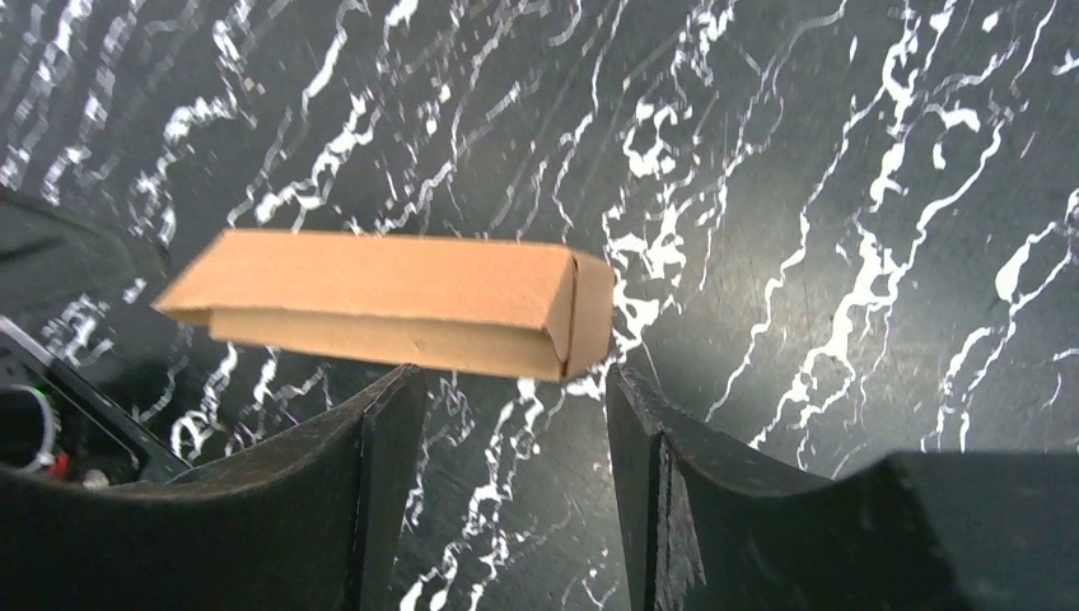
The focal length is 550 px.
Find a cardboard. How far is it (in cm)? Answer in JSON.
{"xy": [477, 306], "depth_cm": 21.1}
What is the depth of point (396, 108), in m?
0.352
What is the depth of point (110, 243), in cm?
22.8
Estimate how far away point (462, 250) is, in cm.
23.2
